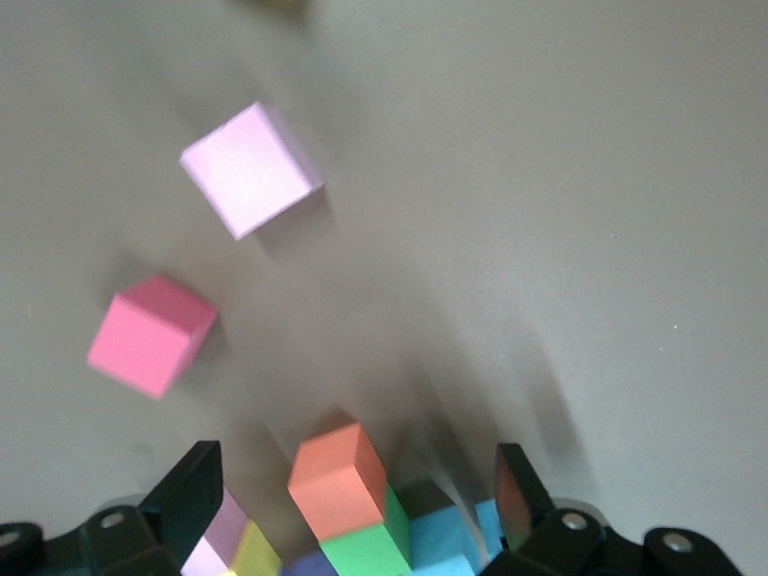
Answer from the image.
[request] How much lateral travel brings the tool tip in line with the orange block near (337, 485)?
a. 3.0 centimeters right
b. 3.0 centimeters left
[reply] b
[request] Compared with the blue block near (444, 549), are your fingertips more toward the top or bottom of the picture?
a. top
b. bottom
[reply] a
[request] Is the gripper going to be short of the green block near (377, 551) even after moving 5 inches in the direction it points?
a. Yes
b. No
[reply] a
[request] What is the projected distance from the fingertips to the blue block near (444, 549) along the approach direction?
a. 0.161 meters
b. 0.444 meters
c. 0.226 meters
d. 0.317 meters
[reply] c
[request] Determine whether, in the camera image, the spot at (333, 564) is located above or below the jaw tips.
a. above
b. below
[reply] b
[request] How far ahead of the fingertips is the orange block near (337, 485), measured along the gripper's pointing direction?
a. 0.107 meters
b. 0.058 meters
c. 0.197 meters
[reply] c
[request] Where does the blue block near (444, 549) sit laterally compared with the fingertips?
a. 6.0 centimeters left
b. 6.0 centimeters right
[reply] b
